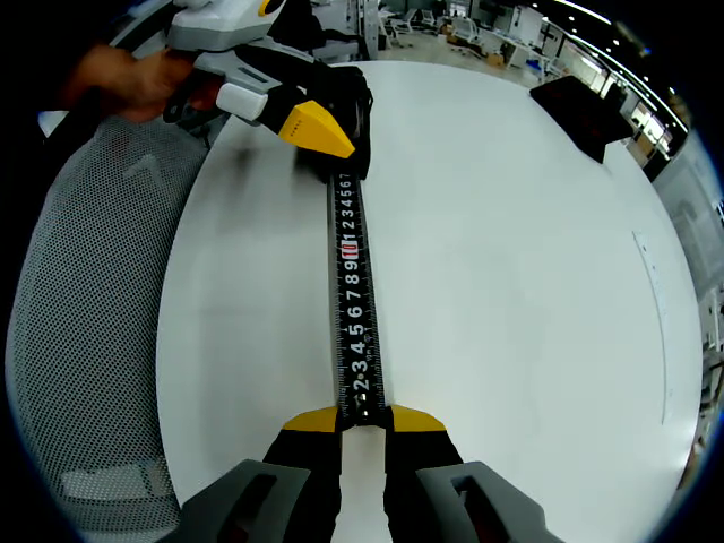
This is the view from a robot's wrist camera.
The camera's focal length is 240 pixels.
Estimate the tape measure @ (x=360, y=387)'s real width, not how big it looks in the image. Give it in centimeters. Number only.
Answer: 2.2
Need depth of the tape measure @ (x=360, y=387) from the camera. Give it in centimeters. Number only.
Answer: 11.0
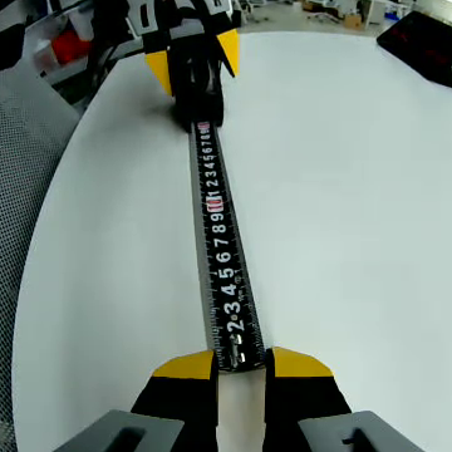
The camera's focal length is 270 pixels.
Need depth of the tape measure @ (x=237, y=344) from the camera. Give it in centimeters. Number only.
Answer: 11.6
